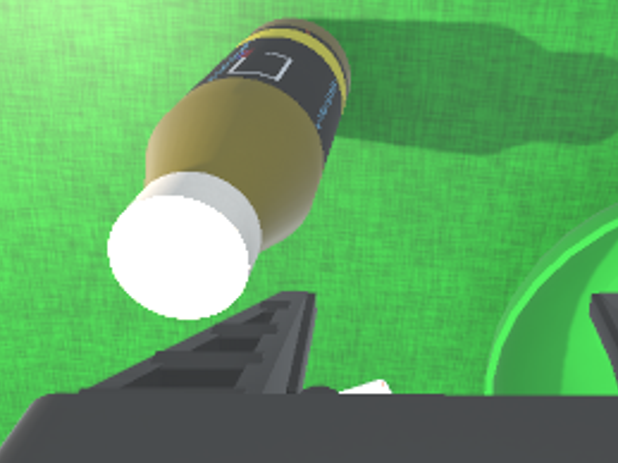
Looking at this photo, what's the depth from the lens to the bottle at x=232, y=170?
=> 16.7 cm
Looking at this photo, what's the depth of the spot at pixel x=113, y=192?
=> 32.4 cm
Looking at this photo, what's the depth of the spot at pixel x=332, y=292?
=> 33.2 cm
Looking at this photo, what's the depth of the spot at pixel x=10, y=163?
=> 32.4 cm
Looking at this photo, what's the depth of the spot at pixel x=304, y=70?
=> 22.3 cm
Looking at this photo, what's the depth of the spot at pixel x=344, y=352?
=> 34.7 cm
